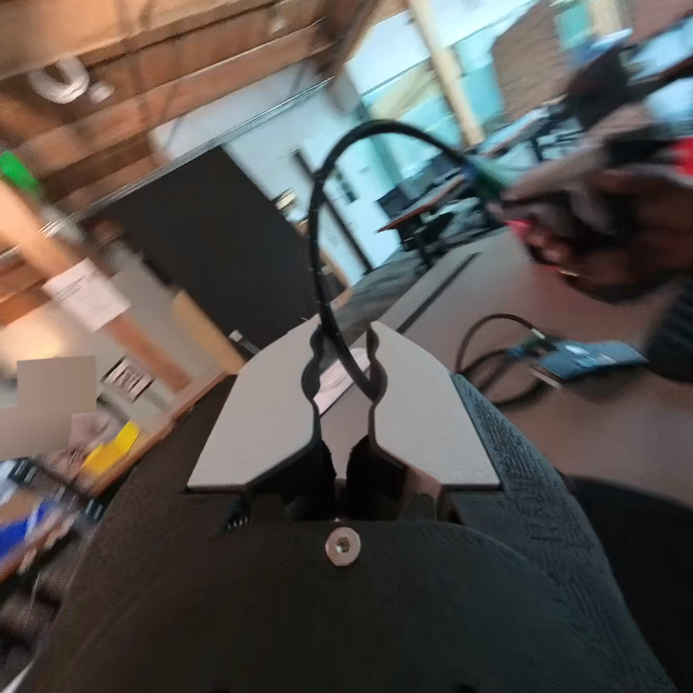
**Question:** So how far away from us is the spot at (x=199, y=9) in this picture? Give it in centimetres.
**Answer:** 255.3 cm

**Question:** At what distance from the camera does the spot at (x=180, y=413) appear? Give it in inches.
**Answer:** 63.9 in

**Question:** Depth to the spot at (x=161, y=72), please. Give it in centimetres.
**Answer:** 331.0 cm

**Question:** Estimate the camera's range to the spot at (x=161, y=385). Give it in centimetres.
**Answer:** 311.4 cm

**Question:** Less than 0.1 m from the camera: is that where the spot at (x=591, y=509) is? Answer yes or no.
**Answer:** no

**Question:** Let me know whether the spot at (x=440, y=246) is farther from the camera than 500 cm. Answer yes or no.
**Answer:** no

